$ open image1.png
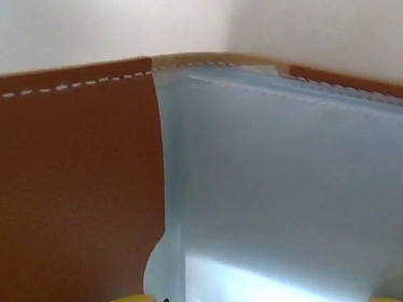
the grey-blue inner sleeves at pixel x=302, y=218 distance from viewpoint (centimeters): 9.7
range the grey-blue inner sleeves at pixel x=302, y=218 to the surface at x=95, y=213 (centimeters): 4.6
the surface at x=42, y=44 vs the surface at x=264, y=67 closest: surface at x=264, y=67
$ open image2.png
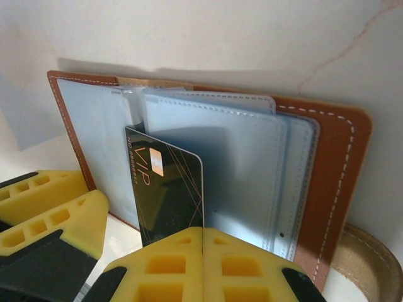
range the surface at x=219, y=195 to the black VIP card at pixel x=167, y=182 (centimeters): 2.3
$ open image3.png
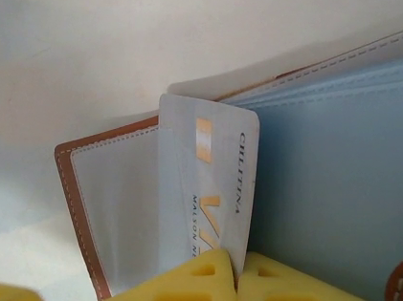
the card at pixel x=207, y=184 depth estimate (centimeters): 9.3
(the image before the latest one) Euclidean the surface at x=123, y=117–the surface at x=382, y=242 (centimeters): 10.8
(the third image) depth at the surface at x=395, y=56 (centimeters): 7.2
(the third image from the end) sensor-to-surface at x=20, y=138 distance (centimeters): 7.8
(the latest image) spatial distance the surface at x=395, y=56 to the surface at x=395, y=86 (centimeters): 1.1
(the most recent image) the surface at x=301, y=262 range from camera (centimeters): 8.5
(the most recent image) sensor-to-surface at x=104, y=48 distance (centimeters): 13.9
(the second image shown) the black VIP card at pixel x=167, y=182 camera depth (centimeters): 10.4
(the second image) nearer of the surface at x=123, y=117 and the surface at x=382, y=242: surface at x=382, y=242
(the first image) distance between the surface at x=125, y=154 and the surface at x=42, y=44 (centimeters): 9.8
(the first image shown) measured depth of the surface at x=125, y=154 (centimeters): 9.7
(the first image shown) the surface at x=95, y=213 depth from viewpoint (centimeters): 9.3
